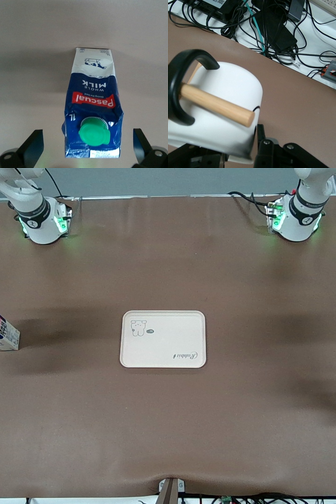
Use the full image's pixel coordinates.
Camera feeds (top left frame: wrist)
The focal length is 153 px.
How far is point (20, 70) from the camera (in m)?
0.343
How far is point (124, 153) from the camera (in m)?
0.509
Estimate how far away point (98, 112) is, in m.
0.171
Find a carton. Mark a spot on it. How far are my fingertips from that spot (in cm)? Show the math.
Where the fingertips would meet: at (88, 131), depth ≈ 16.4 cm
Carton: at (92, 107), depth ≈ 17.7 cm
Forward = object depth − fingertip depth = 17.7 − 16.4 = 1.3 cm
Right of the fingertips ≈ 0.4 cm
Down from the fingertips ≈ -2.4 cm
Straight-line distance = √(forward² + right² + down²) = √(1.3² + 0.4² + (-2.4)²) = 2.8 cm
